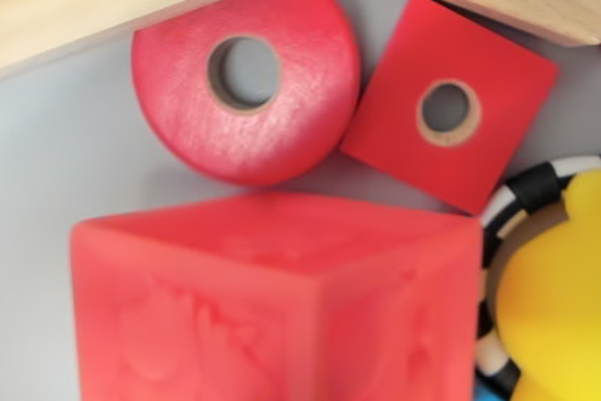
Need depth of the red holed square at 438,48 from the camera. 148 millimeters
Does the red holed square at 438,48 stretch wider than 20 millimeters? yep
